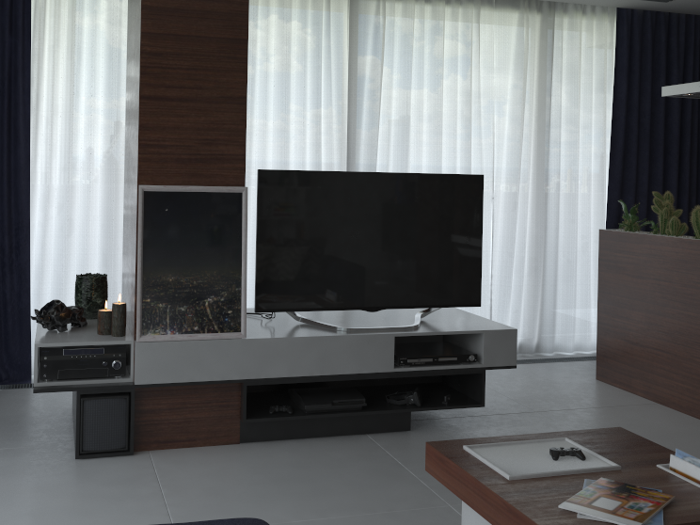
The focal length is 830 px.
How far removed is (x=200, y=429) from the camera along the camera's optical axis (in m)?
3.91

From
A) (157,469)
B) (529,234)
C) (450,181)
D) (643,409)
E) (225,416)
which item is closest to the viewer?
(157,469)

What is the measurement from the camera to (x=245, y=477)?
3.56 meters

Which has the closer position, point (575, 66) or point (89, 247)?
point (89, 247)

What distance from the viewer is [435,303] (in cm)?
441

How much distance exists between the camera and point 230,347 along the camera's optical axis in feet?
12.7

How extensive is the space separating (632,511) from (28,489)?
225 cm

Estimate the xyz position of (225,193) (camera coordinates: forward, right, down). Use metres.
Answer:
(3.82, -0.58, -0.32)

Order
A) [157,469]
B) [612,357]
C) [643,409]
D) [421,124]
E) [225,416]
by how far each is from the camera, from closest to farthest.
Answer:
[157,469]
[225,416]
[643,409]
[612,357]
[421,124]

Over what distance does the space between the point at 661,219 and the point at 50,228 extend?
3659 mm

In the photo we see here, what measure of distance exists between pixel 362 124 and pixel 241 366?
7.61 ft

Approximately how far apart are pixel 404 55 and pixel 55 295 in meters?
2.77

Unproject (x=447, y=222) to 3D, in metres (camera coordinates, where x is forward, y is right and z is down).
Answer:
(4.39, 0.51, -0.21)

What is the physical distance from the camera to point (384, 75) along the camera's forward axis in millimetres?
5624

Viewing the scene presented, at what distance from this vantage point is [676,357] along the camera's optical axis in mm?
4813

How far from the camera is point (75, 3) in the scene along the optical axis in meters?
4.87

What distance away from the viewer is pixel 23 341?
4.95 metres

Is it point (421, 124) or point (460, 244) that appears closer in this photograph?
point (460, 244)

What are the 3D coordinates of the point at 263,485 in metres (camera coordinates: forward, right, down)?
(3.48, -0.35, 0.90)

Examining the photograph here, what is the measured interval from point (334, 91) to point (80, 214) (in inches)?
72.6

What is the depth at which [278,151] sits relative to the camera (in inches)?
214

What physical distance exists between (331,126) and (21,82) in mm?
1983

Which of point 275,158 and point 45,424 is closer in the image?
point 45,424
